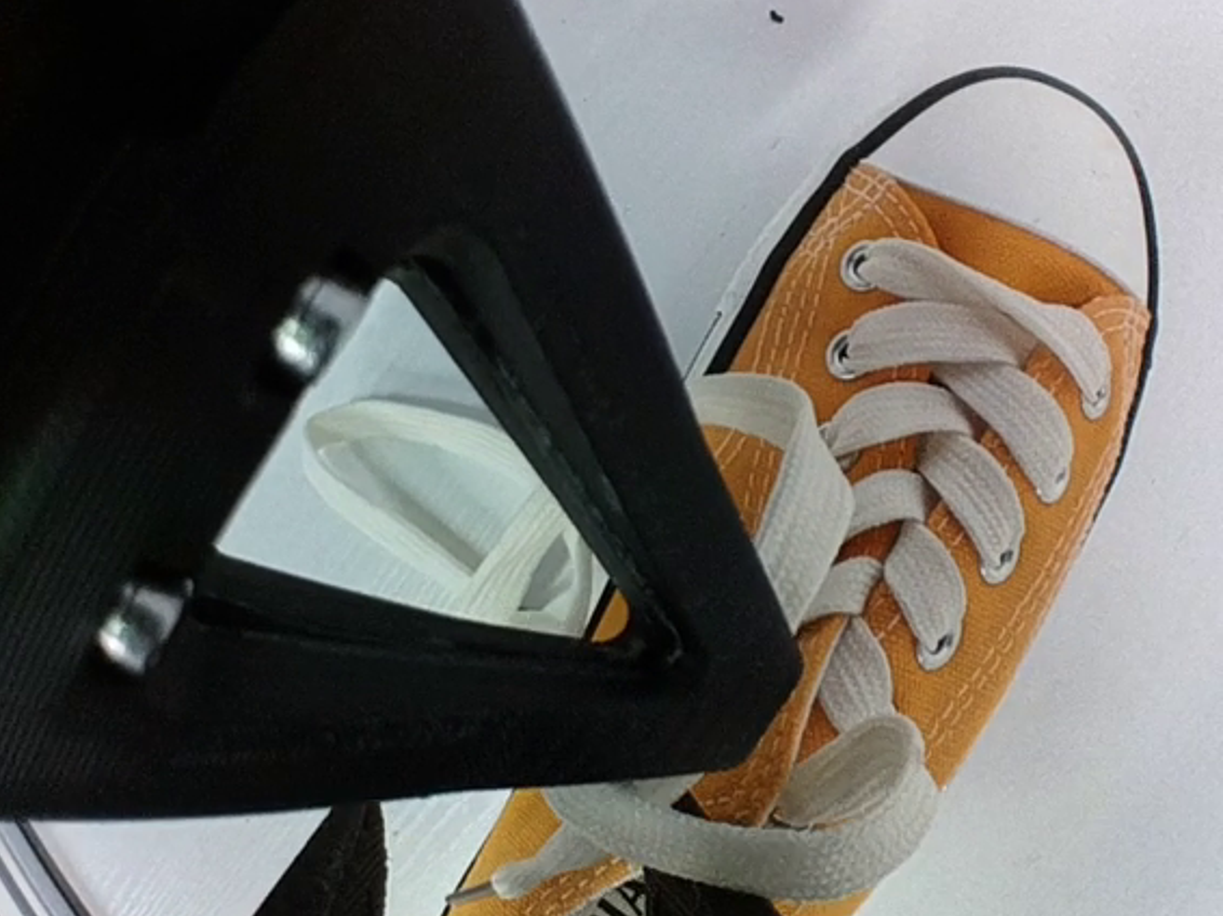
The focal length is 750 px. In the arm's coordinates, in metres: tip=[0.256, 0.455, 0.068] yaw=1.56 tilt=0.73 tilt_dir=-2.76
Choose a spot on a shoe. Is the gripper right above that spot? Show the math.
Shoe: at (917, 396)
Going straight down, the gripper lands at: (629, 724)
Error right in the picture ≈ 0.058 m
Error up in the picture ≈ 0.060 m
Picture right, in the arm's axes = (cos(yaw), sin(yaw)) = (cos(1.56), sin(1.56)) = (0.011, 1.000)
Picture up, in the arm's axes = (-sin(yaw), cos(yaw)) = (-1.000, 0.011)
Move = error right · picture right + error up · picture up = 0.058 · (0.011, 1.000) + 0.060 · (-1.000, 0.011) = (-0.059, 0.059) m
Goal = tip + move = (0.256, 0.455) + (-0.059, 0.059) = (0.197, 0.514) m
Distance to move = √((-0.059)² + 0.059²) = 0.083 m
Lined up (within 0.02 m)? 0.083 ≥ 0.02, so no
